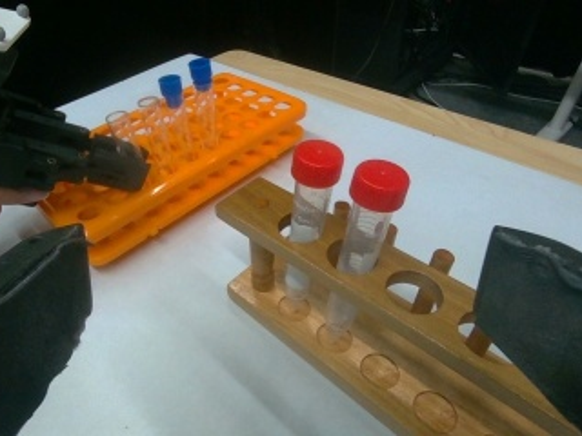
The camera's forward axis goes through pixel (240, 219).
What is the camera-relative position of the red-capped test tube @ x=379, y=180, in metres, with the axes x forward, y left, z up?

(0.145, -0.051, 0.014)

